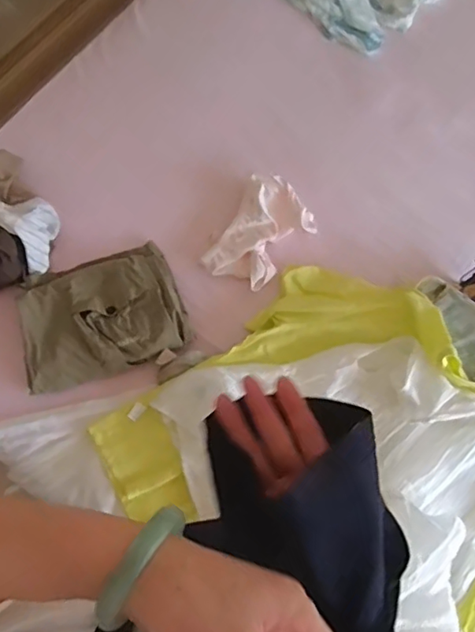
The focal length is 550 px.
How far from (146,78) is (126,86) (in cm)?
4.6

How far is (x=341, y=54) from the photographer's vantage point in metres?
1.150

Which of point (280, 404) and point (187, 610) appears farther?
point (280, 404)

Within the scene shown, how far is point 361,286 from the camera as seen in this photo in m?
0.931

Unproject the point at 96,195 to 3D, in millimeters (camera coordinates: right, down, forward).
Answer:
(-292, -247, 1115)

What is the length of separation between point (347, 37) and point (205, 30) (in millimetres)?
296

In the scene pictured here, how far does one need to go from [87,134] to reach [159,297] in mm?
441

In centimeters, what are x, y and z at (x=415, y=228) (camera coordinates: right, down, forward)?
(33.1, -16.2, 104.4)

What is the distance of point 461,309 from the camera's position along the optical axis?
0.907 meters

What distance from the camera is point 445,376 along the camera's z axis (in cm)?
84.9

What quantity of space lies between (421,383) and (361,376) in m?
0.091

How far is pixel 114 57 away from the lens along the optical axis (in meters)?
1.143

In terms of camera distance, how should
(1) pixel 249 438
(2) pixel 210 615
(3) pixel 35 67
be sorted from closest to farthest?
(2) pixel 210 615 → (1) pixel 249 438 → (3) pixel 35 67

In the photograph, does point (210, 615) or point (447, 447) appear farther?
point (447, 447)

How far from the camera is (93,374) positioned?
909 mm

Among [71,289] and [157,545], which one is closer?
[157,545]

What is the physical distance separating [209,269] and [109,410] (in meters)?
0.300

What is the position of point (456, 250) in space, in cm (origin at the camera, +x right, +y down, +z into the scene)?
(39.8, -11.8, 102.3)

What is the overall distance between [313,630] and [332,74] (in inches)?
43.37

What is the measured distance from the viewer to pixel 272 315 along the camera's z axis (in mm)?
932

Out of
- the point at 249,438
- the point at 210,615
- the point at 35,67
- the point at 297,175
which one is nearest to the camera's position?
the point at 210,615

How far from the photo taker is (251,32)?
1174 mm

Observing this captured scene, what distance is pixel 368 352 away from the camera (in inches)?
34.83
